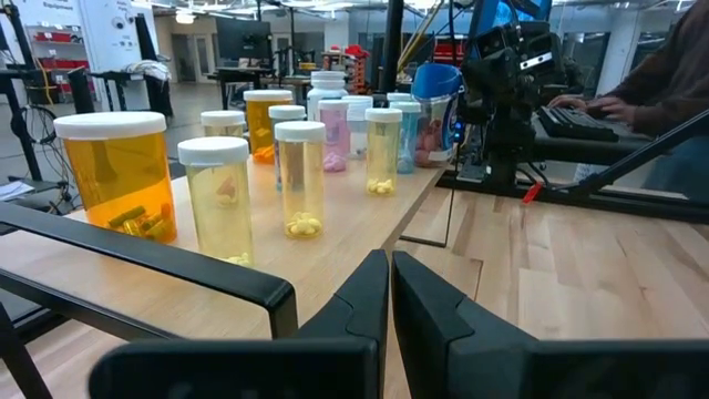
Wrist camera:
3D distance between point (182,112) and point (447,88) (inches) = 203.7
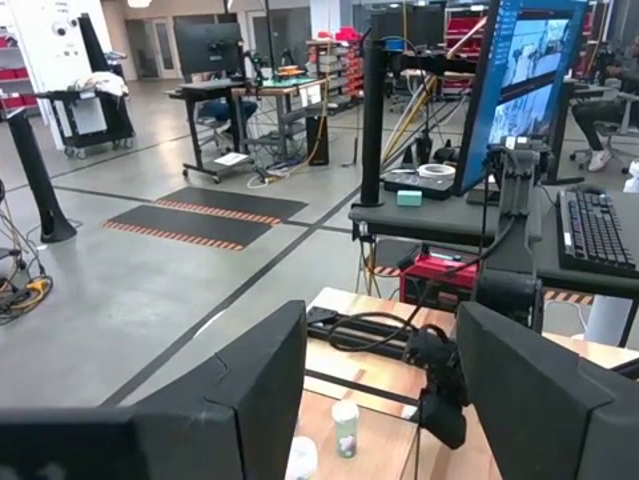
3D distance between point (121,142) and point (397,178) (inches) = 214.3
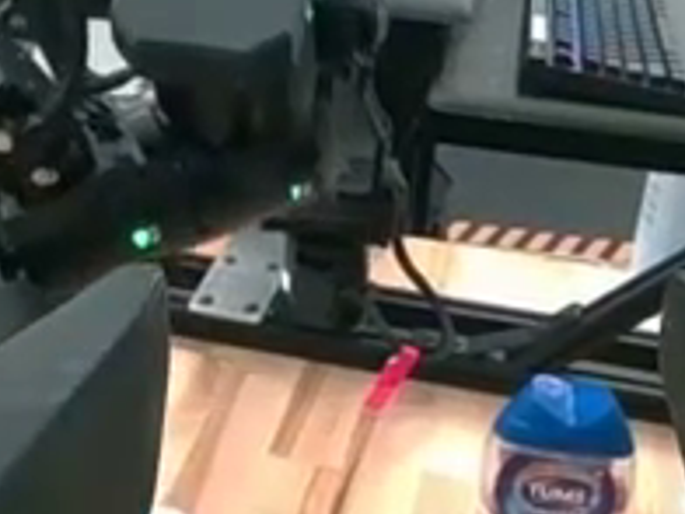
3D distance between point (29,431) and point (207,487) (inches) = 22.9
